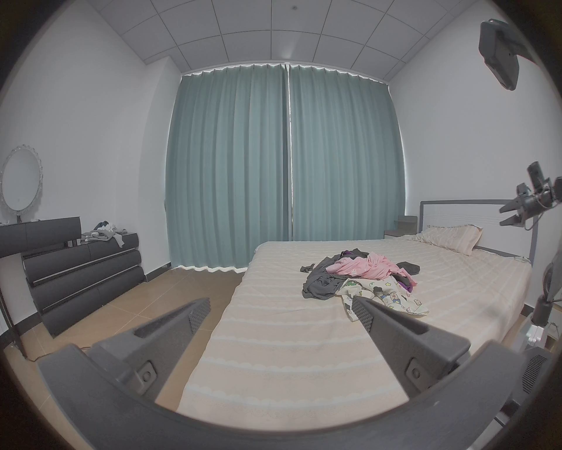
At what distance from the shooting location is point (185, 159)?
1.652 metres

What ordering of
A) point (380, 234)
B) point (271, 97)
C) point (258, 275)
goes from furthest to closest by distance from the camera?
1. point (380, 234)
2. point (271, 97)
3. point (258, 275)

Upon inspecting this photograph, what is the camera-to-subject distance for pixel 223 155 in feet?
5.504

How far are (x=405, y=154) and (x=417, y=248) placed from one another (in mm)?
1563

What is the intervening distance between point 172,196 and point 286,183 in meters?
1.459

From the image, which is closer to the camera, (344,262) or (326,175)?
(344,262)

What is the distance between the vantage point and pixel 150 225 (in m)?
1.437

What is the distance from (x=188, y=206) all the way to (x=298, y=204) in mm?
1368

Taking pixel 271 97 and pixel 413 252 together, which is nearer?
pixel 413 252

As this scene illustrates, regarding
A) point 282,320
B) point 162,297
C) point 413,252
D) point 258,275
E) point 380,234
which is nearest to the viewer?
point 282,320

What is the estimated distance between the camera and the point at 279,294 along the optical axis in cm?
55.3

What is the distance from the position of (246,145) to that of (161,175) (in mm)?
1157

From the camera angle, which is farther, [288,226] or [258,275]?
[288,226]

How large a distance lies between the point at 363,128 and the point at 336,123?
15.88 inches

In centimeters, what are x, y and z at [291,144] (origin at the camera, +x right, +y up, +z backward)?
(14.4, 95.7, -168.2)

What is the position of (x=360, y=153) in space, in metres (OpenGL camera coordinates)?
(1.060, 0.935, -1.731)

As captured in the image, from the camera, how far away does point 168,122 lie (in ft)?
4.997

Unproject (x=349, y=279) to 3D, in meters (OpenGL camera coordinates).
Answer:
(0.274, -0.212, -0.542)

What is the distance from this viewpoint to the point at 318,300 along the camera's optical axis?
499 mm

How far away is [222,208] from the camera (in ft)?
5.774

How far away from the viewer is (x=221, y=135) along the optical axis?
1.645 meters

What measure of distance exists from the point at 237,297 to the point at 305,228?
4.460 feet

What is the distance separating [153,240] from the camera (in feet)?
4.833
